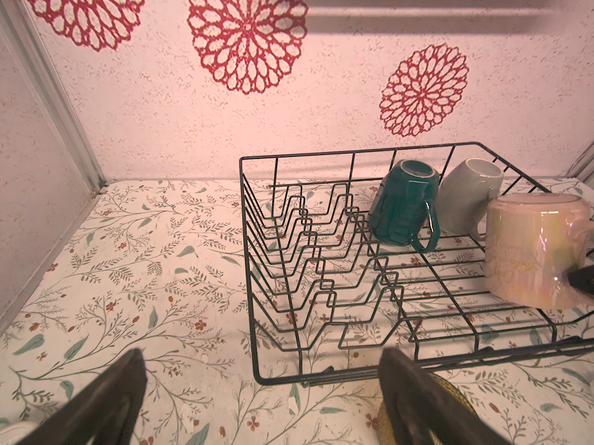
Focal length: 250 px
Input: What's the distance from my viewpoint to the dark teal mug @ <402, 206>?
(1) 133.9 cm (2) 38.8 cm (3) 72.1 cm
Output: 2
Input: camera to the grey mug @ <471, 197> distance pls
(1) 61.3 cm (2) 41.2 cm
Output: 2
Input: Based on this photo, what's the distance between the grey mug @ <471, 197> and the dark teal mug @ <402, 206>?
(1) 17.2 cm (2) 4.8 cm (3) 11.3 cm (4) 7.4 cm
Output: 3
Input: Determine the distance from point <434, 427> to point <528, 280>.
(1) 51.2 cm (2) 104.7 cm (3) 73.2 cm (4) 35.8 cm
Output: 4
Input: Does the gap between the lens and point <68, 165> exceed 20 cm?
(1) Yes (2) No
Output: 1
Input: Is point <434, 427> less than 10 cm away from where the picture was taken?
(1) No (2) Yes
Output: 2
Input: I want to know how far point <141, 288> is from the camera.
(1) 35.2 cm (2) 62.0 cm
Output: 1
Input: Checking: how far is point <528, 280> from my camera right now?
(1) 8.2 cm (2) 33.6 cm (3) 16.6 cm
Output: 2
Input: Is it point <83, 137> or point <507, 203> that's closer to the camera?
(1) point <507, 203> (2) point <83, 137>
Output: 1
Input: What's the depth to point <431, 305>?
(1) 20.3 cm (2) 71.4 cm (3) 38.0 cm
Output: 3
